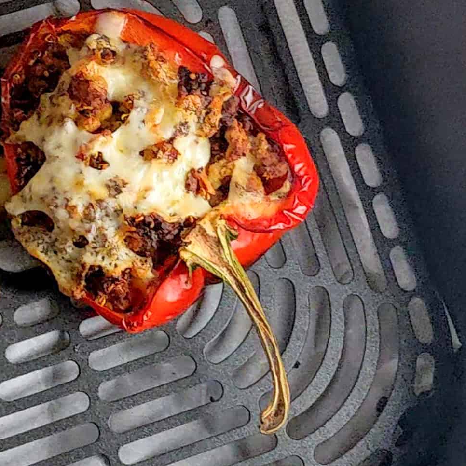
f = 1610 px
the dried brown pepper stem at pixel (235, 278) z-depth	50cm.
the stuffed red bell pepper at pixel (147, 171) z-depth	49cm.
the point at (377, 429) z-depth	54cm.
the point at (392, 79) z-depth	55cm.
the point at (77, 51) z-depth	51cm.
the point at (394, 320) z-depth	54cm.
